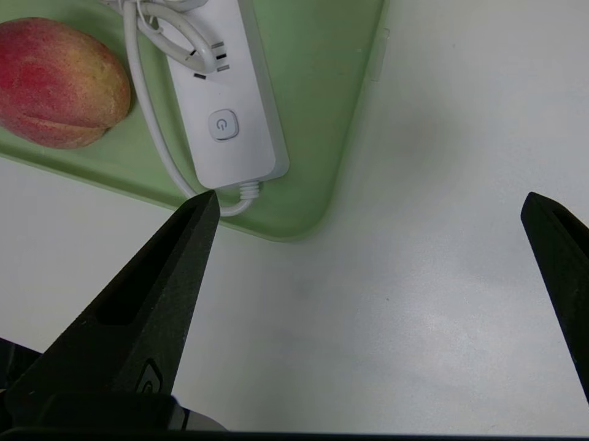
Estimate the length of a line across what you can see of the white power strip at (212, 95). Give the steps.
Actual size ~ 5.3 cm
Edge pixels: (179, 103), (270, 82)
Size in the image = sqrt((270 - 179)**2 + (103 - 82)**2) = 93 px
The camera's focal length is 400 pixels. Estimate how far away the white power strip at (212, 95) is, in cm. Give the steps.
Depth = focal length * actual size / size in the image = 400 * 5.3 / 93 = 22.8 cm
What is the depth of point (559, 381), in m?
0.241
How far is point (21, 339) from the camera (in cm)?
30.3
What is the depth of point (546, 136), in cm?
22.7
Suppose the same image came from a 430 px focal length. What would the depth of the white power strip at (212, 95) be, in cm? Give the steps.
Depth = focal length * actual size / size in the image = 430 * 5.3 / 93 = 24.5 cm
